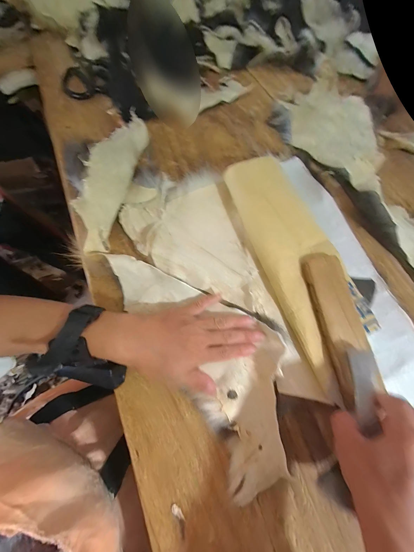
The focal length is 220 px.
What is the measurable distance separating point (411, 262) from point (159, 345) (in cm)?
35.4

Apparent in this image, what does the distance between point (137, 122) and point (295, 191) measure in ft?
0.97

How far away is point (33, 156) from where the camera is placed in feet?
3.71

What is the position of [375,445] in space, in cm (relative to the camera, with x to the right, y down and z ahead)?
(13.6, 13.6, 17.5)

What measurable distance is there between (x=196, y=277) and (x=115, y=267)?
108 millimetres

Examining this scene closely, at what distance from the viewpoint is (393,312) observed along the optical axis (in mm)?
277

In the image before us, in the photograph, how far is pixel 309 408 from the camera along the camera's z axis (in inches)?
9.71

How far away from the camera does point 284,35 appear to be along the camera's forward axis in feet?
1.49

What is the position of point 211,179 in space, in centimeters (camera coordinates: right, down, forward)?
(0.7, -15.3, 34.4)

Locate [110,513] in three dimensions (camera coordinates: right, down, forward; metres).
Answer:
(-0.090, 0.222, 0.203)

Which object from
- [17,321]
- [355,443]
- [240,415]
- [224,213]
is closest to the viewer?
[355,443]

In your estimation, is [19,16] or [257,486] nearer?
[257,486]

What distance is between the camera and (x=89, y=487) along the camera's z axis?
0.21m

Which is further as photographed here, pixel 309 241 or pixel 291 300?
pixel 309 241

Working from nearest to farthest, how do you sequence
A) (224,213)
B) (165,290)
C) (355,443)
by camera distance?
(355,443) → (165,290) → (224,213)

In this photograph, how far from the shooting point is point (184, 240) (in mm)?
322

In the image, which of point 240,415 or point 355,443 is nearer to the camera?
point 355,443

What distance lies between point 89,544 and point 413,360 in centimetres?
36.6

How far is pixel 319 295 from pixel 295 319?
4.7 cm

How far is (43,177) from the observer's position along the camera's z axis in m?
1.21

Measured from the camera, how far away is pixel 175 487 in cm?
23.3

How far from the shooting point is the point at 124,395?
0.26 meters
